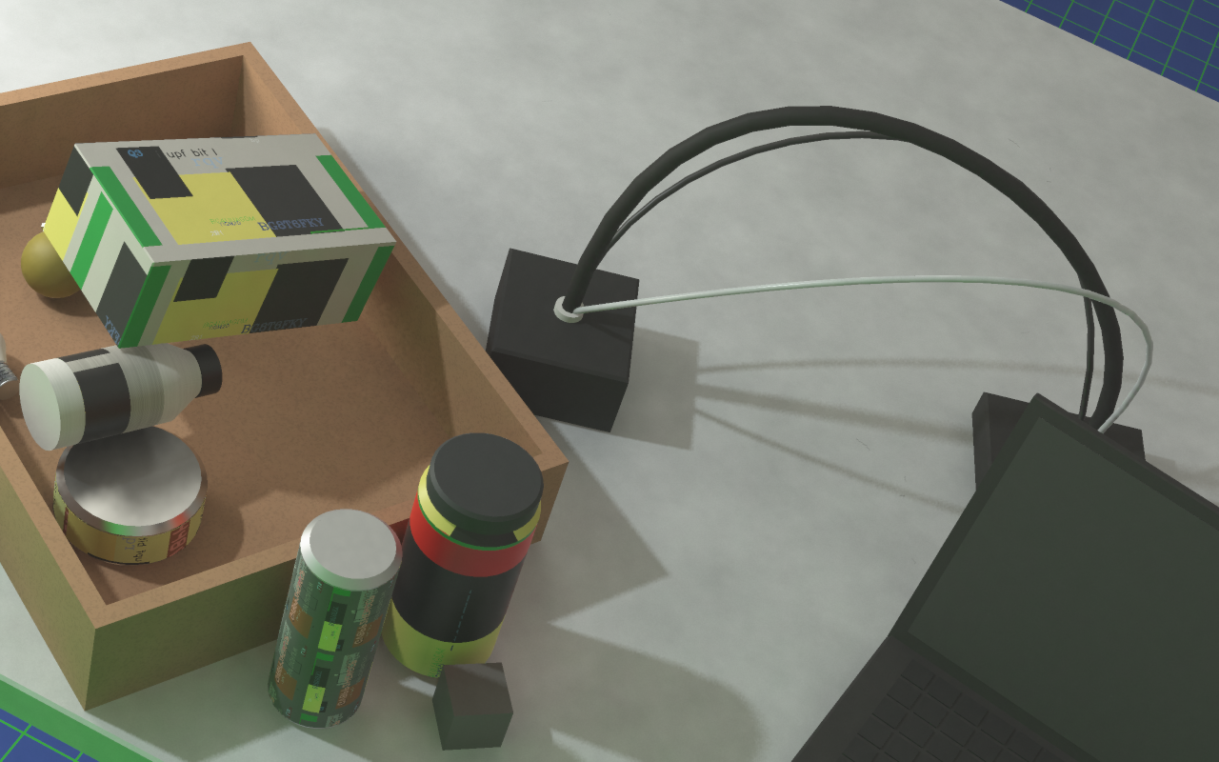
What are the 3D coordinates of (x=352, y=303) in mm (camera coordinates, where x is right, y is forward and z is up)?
(-157, 1330, 47)

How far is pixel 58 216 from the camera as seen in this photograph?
4.142ft

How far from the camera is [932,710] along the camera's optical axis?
4.264 ft

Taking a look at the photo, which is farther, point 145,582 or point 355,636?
point 145,582

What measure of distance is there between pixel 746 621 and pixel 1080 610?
200mm

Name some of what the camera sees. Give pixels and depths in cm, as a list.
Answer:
- box [215,236]: 123.5 cm
- jar [463,552]: 115.6 cm

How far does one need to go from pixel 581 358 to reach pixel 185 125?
0.329 metres

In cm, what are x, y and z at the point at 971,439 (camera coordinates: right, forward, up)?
(24.8, 148.8, -4.0)

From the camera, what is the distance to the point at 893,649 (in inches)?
52.20

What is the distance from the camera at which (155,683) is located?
119.2cm

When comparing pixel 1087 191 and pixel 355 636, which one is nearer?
pixel 355 636

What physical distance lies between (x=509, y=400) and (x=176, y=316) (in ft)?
0.664

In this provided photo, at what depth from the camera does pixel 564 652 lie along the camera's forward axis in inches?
50.28

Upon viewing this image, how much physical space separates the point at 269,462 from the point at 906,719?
411 millimetres

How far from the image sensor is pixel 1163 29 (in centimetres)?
351.3

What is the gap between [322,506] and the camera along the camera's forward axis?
1.304 meters

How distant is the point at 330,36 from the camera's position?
1.613 meters

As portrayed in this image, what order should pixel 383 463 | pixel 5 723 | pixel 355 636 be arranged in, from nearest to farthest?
pixel 355 636
pixel 383 463
pixel 5 723
